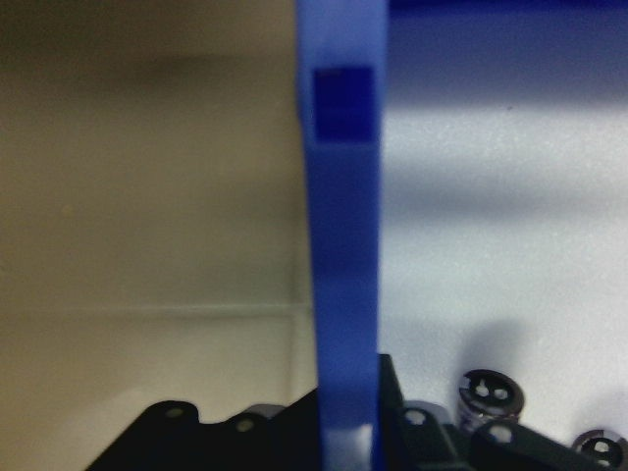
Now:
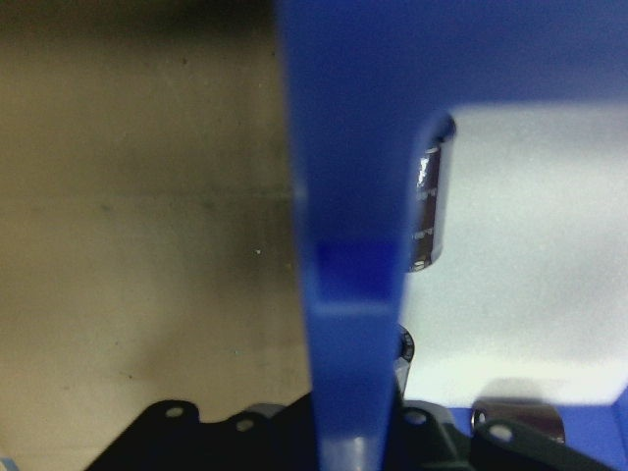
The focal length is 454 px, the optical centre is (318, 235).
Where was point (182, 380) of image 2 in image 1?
hidden
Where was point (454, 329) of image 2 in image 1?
out of view
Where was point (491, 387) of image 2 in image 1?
out of view
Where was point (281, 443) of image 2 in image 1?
on the gripper
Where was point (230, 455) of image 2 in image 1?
on the gripper
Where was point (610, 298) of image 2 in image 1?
out of view
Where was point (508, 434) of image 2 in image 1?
on the gripper
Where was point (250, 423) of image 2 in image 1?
on the gripper
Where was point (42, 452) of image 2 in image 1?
out of view
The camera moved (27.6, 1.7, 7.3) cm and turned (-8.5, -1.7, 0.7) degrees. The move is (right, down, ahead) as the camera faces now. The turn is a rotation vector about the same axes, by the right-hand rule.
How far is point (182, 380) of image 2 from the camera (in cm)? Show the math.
Same point in image 1: hidden, so can't triangulate
Estimated depth ~ 33.4 cm
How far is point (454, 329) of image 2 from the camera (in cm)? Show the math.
Same point in image 1: out of view, so can't triangulate
Estimated depth ~ 31.2 cm
